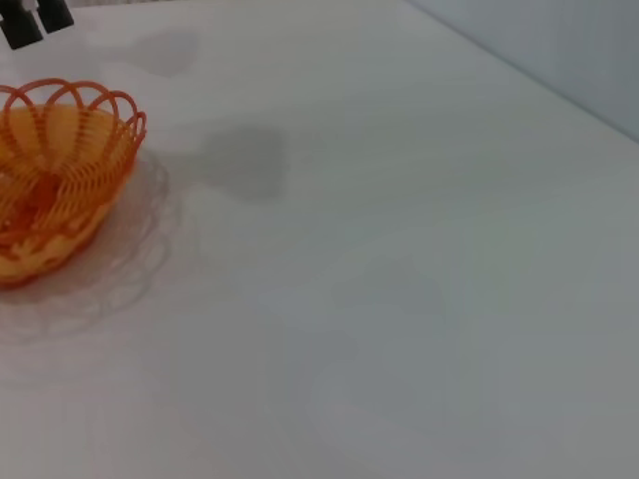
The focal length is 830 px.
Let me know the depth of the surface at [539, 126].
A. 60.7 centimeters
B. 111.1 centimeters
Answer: A.
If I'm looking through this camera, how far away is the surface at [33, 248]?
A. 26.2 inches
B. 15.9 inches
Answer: B.
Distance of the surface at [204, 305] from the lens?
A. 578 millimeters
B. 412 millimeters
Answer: B.
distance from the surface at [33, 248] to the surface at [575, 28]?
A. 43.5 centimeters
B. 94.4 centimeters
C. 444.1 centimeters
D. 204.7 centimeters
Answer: A.
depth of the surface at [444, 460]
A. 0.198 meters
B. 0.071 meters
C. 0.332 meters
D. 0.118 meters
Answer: C.
